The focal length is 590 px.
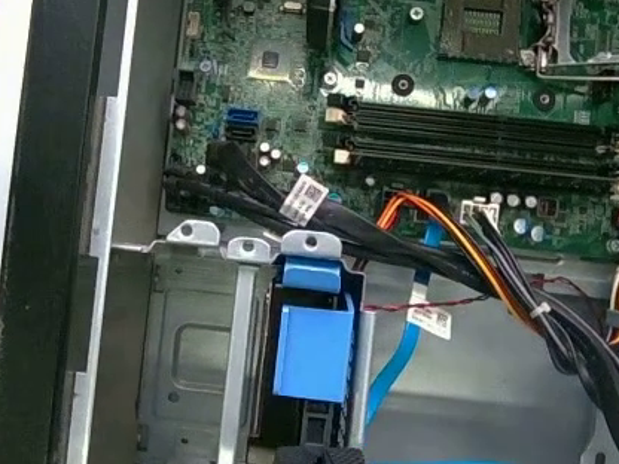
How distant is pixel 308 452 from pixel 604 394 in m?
0.13

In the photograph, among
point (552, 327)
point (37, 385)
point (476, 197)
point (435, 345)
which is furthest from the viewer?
point (435, 345)

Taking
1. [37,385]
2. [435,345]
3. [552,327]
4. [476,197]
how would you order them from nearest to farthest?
1. [37,385]
2. [552,327]
3. [476,197]
4. [435,345]

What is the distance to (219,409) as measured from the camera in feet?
1.05

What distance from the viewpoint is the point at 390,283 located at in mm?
322

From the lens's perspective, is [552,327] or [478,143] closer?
[552,327]

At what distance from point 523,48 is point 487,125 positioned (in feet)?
0.16

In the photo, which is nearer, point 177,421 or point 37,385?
point 37,385

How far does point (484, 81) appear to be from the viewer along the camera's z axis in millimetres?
319

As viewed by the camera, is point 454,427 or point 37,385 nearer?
point 37,385

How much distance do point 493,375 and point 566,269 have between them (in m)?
0.07

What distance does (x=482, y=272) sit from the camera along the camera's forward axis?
26.1 centimetres

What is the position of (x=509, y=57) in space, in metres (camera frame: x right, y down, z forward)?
(0.105, -0.092, 0.317)

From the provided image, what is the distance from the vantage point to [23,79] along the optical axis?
15.5 centimetres

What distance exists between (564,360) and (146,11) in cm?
22.8

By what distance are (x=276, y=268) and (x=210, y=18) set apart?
0.19 meters

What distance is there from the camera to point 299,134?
31.4 cm

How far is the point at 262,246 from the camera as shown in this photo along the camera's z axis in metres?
0.17

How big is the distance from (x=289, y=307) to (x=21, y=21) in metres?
0.27

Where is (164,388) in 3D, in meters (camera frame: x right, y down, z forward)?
(-0.080, 0.086, 0.318)

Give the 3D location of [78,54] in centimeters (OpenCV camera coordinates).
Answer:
(-6.2, -4.7, 15.5)

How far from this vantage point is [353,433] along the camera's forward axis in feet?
0.58

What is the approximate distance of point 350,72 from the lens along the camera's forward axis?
31.7 centimetres
